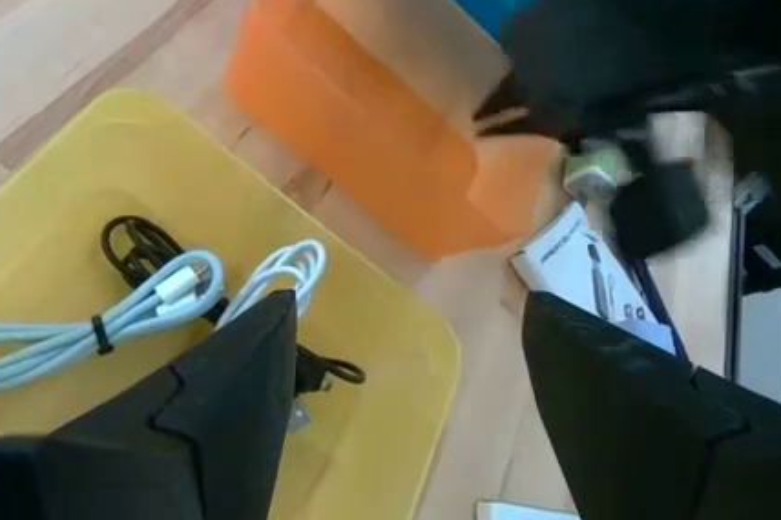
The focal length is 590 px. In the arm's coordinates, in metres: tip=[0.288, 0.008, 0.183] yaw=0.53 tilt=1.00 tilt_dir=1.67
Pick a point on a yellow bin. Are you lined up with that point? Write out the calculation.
Yellow bin: pixel (8, 227)
Spot straight below the gripper: (140, 444)
Error right in the picture ~ -0.070 m
Error up in the picture ~ 0.067 m
Picture right, in the arm's axes = (cos(yaw), sin(yaw)) = (cos(0.53), sin(0.53)) = (0.863, 0.506)
Picture up, in the arm's axes = (-sin(yaw), cos(yaw)) = (-0.506, 0.863)
Move = error right * picture right + error up * picture up = -0.070 * (0.863, 0.506) + 0.067 * (-0.506, 0.863) = (-0.094, 0.022) m
New position = tip + move = (0.288, 0.008) + (-0.094, 0.022) = (0.194, 0.030) m
Length of the move = sqrt((-0.094)**2 + 0.022**2) = 0.097 m
Lined up (within 0.02 m)? 0.097 >= 0.02, so no
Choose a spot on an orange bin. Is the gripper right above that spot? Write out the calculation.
Orange bin: pixel (491, 183)
Spot straight below the gripper: (140, 444)
Error right in the picture ~ 0.197 m
Error up in the picture ~ 0.181 m
Picture right, in the arm's axes = (cos(yaw), sin(yaw)) = (cos(0.53), sin(0.53)) = (0.863, 0.506)
Picture up, in the arm's axes = (-sin(yaw), cos(yaw)) = (-0.506, 0.863)
Move = error right * picture right + error up * picture up = 0.197 * (0.863, 0.506) + 0.181 * (-0.506, 0.863) = (0.078, 0.256) m
New position = tip + move = (0.288, 0.008) + (0.078, 0.256) = (0.366, 0.264) m
Length of the move = sqrt(0.078**2 + 0.256**2) = 0.268 m
Lined up (within 0.02 m)? 0.268 >= 0.02, so no
